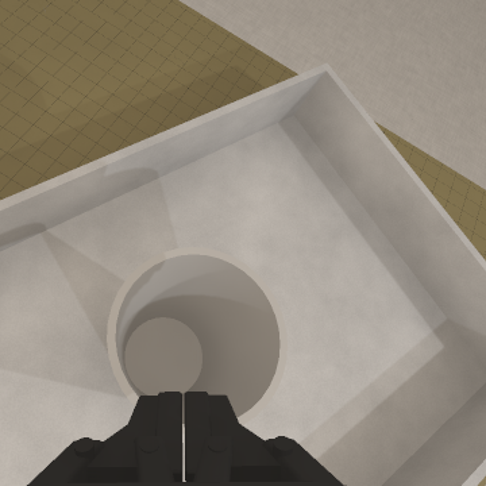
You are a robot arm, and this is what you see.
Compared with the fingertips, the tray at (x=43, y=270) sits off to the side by 0.074 metres left.
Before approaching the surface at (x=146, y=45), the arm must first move 0.025 metres left and 0.122 metres up.
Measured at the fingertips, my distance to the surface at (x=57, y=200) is 0.131 metres.
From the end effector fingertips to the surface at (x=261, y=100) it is 0.188 metres.
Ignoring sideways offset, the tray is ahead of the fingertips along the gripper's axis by 0.114 metres.
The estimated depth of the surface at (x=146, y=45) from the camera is 0.306 metres.
